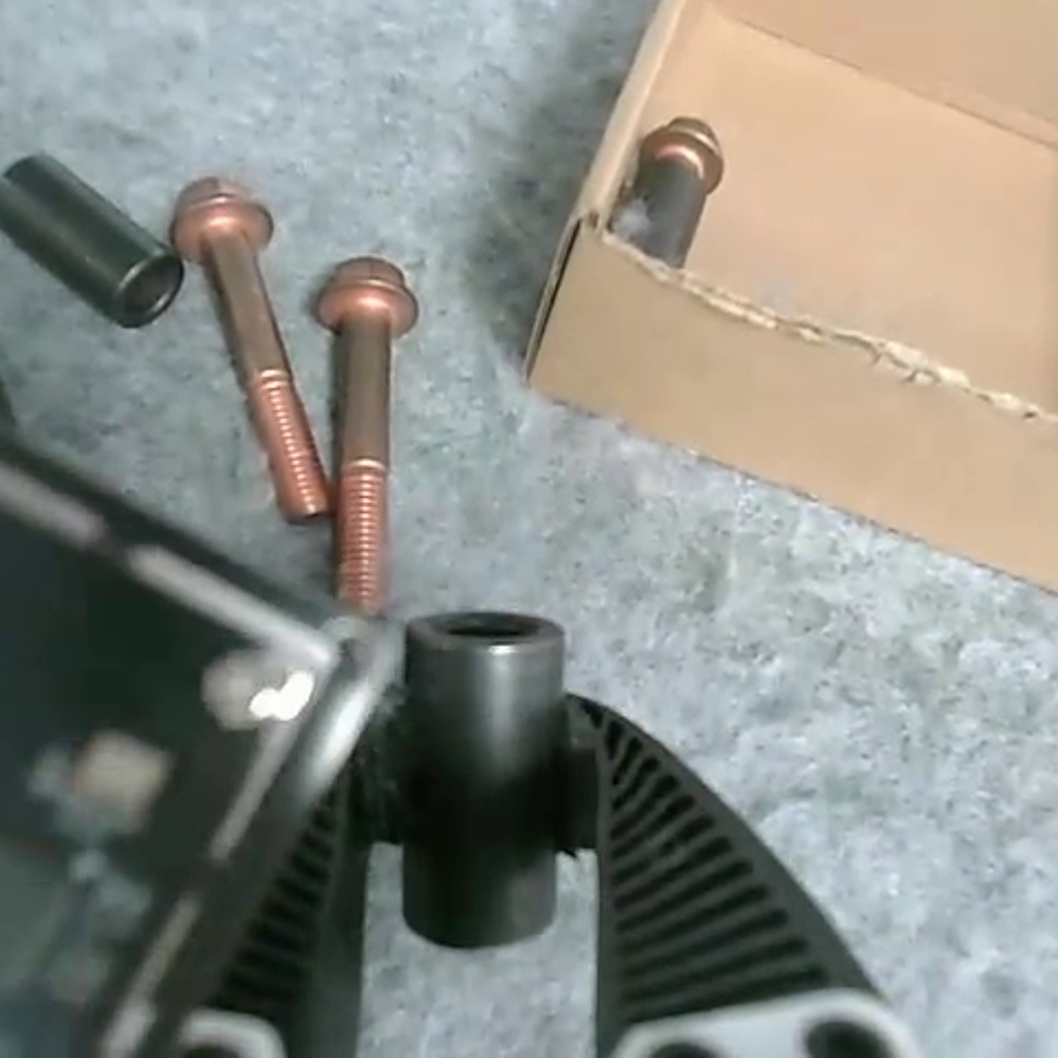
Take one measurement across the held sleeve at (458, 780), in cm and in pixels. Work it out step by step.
Physical size ≈ 2.0 cm
Endpoints: (397, 790), (569, 764)
Apparent size = sqrt((569 - 397)^2 + (790 - 764)^2) = 174 px
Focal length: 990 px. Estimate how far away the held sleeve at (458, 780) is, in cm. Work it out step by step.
Distance from the camera = focal length * physical size / apparent size = 990 * 2.0 / 174 = 11.4 cm
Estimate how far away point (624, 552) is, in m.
0.194
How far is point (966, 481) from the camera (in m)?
0.190
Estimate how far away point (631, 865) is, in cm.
9.6
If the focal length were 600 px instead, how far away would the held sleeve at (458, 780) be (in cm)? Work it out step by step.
Distance from the camera = focal length * physical size / apparent size = 600 * 2.0 / 174 = 6.9 cm
